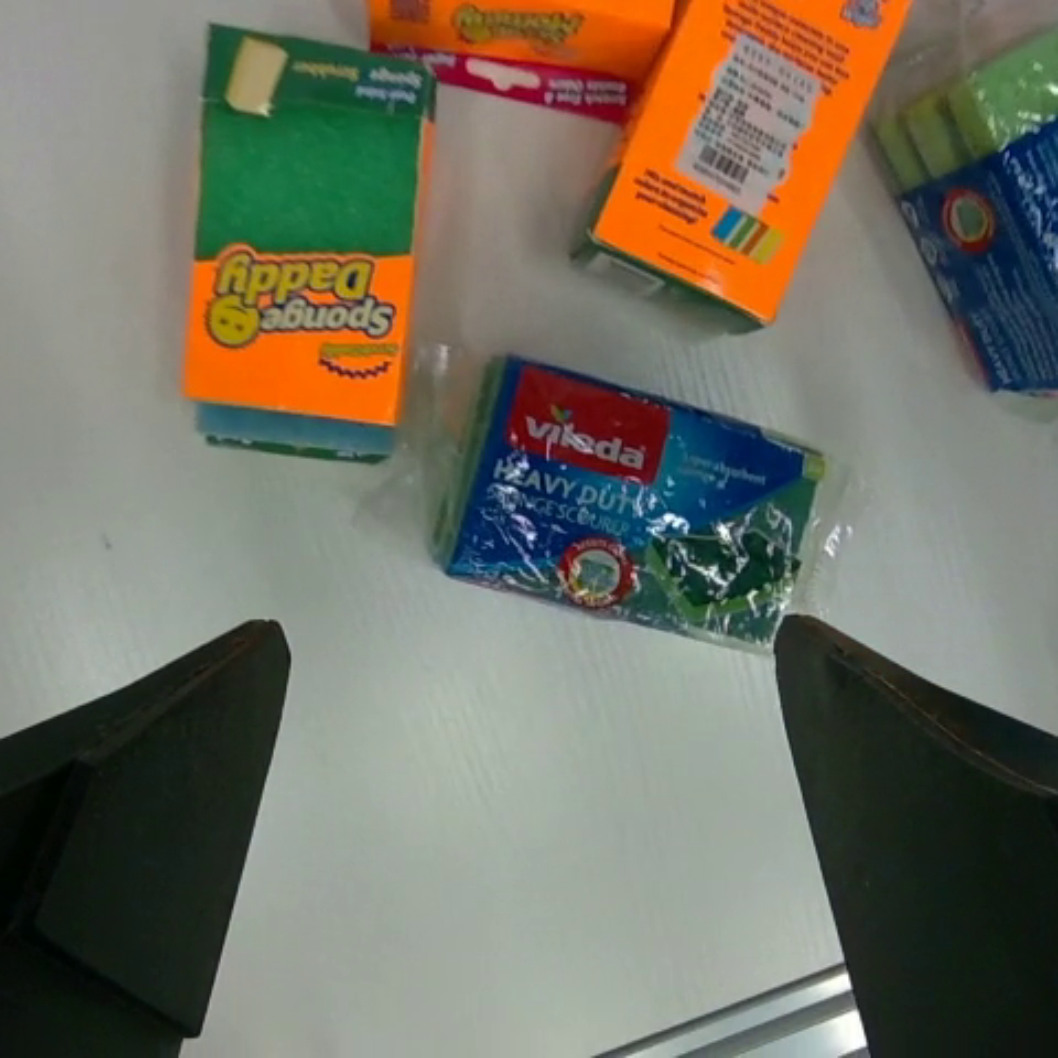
[request] Which side of the image is free of the orange-and-green Sponge Daddy box seen at column 303, row 243, left or right?
A) right B) left
[reply] A
[request] To slide the orange-and-green Sponge Daddy box seen at column 303, row 243 toward the centre of the photo, which side of it should you push on, left or right?
A) left B) right
[reply] A
